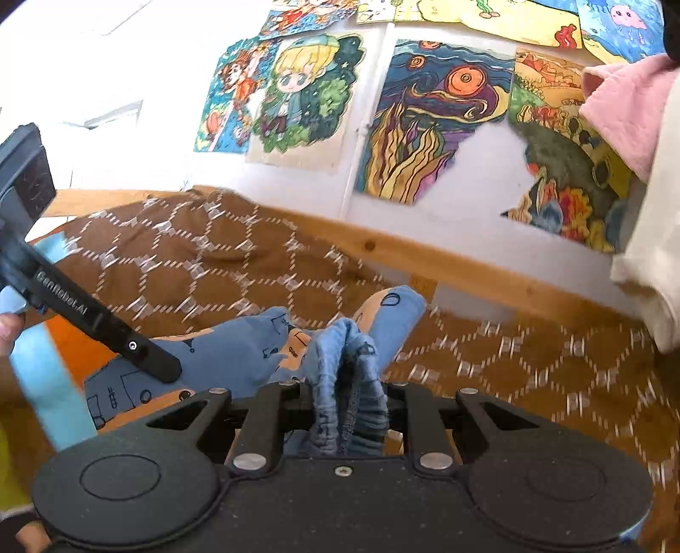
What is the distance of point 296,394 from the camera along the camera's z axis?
0.313 feet

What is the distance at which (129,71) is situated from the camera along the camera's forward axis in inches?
39.33

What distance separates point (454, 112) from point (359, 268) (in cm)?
35.4

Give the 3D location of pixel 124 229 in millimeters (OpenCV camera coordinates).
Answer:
(-330, -96, 388)

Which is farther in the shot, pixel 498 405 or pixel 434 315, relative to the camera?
pixel 434 315

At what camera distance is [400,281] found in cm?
54.3

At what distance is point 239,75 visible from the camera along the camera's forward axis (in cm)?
71.0

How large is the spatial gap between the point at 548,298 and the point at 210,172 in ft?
2.827

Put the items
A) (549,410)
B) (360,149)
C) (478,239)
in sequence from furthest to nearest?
(360,149) → (478,239) → (549,410)

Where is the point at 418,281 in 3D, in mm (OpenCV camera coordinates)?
(126, -21, 530)

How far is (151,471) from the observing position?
44mm

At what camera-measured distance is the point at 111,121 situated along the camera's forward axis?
1.105 metres

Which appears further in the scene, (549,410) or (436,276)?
(436,276)

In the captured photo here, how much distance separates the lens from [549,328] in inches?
14.89

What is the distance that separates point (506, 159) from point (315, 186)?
0.396m

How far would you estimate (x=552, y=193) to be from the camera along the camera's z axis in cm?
46.0

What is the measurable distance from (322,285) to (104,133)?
1.614 metres

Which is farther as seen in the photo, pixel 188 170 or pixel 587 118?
pixel 188 170

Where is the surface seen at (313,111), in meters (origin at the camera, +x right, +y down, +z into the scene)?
(-0.069, -0.410, 0.630)

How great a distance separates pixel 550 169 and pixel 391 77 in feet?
1.200

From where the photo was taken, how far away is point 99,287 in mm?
335

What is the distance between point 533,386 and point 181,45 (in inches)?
57.14

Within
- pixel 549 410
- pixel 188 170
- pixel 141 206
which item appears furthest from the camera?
pixel 188 170
